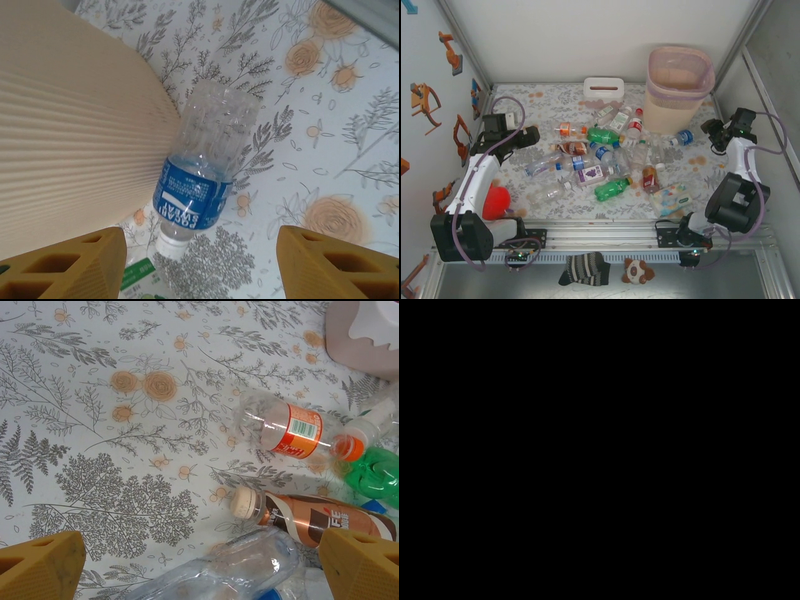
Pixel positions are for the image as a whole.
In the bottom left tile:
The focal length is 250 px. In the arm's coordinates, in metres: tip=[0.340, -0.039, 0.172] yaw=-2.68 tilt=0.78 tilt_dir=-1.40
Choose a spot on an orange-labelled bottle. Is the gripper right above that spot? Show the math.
Orange-labelled bottle: pixel (280, 429)
Where the gripper would land: (157, 531)
Error right in the picture ≈ 0.119 m
Error up in the picture ≈ 0.102 m
Picture right, in the arm's axes = (cos(yaw), sin(yaw)) = (cos(-2.68), sin(-2.68)) = (-0.895, -0.445)
Picture up, in the arm's axes = (-sin(yaw), cos(yaw)) = (0.445, -0.895)
Move = error right × picture right + error up × picture up = 0.119 × (-0.895, -0.445) + 0.102 × (0.445, -0.895) = (-0.061, -0.144) m
Target = tip + move = (0.340, -0.039) + (-0.061, -0.144) = (0.279, -0.183) m
Distance to move = √((-0.061)² + (-0.144)²) = 0.156 m
Lined up (within 0.02 m)? 0.156 ≥ 0.02, so no
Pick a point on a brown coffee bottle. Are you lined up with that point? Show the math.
Brown coffee bottle: pixel (312, 519)
Where the gripper would land: (157, 531)
Error right in the picture ≈ 0.147 m
Error up in the picture ≈ 0.010 m
Picture right, in the arm's axes = (cos(yaw), sin(yaw)) = (cos(-2.68), sin(-2.68)) = (-0.895, -0.445)
Picture up, in the arm's axes = (-sin(yaw), cos(yaw)) = (0.445, -0.895)
Move = error right × picture right + error up × picture up = 0.147 × (-0.895, -0.445) + 0.010 × (0.445, -0.895) = (-0.127, -0.074) m
Target = tip + move = (0.340, -0.039) + (-0.127, -0.074) = (0.213, -0.113) m
Distance to move = √((-0.127)² + (-0.074)²) = 0.147 m
Lined up (within 0.02 m)? 0.147 ≥ 0.02, so no
